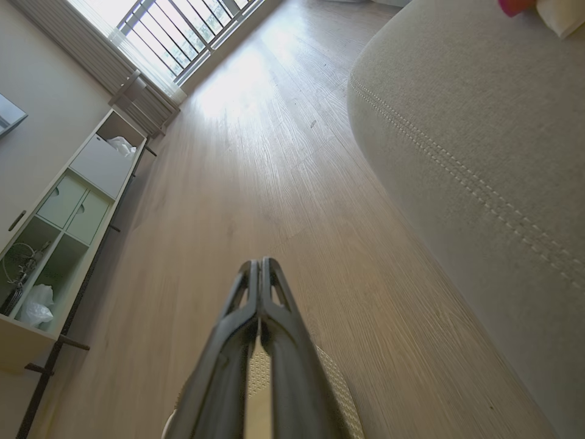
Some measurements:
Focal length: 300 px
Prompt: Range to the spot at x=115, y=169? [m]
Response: about 1.929 m

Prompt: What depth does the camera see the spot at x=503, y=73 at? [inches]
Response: about 8.9 in

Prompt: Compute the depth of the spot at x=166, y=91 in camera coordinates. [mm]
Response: about 3104 mm

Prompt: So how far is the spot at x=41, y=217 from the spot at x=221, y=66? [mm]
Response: about 2457 mm

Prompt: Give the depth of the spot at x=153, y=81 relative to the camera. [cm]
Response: about 305.4 cm

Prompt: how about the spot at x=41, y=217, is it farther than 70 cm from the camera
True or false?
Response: true

